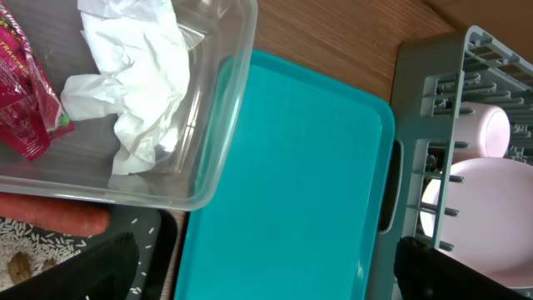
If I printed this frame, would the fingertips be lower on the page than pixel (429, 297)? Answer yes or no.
no
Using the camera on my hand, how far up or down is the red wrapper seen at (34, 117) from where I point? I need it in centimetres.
up: 0.2 cm
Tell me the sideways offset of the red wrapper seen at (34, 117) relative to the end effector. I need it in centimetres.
left: 18.6 cm
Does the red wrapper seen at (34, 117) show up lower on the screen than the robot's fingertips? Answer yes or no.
no
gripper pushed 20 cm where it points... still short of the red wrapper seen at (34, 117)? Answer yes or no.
no
